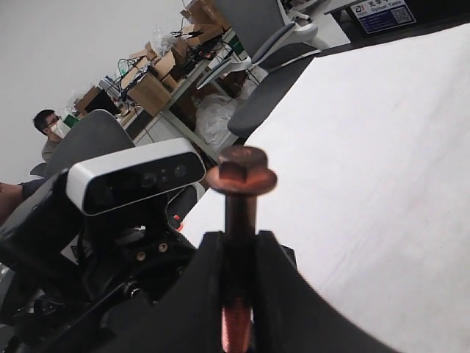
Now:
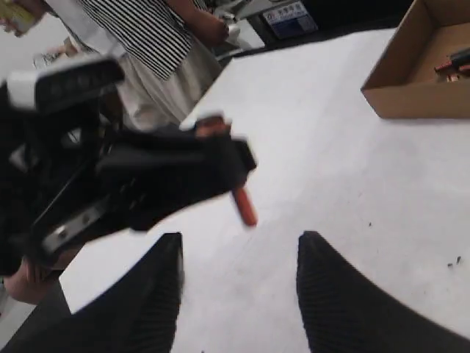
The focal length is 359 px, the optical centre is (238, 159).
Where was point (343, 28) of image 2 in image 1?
[449, 18]
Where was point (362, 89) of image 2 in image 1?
out of view
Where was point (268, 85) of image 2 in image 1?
[356, 85]
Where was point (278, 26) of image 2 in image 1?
[368, 20]
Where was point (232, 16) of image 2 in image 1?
[306, 16]
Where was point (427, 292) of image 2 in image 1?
out of view
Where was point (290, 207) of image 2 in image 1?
[390, 225]
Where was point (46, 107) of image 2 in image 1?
moved
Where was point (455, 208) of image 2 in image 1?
out of view
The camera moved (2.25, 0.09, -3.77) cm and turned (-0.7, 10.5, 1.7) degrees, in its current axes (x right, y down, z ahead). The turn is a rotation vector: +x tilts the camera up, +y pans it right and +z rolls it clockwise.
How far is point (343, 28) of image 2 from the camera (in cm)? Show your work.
Same point in image 1: (449, 18)
Lens distortion: small
With the camera's turn undone = (449, 18) rotated by (0.7, -10.5, -1.7) degrees = (365, 20)
Shift in x = 365 − 343 = 22 px
Pixels from centre = 365 − 238 = 127 px
Depth = (focal length × move right − pixels from centre × move ahead) / shift = (359 × 2.25 − 127 × (-3.77)) / 22 = (807.75 − (-478.79)) / 22 = 1286.54 / 22 = 58.5 cm
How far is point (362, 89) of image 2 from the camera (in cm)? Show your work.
Same point in image 1: out of view, so can't triangulate
Estimated depth ≈ 37.0 cm
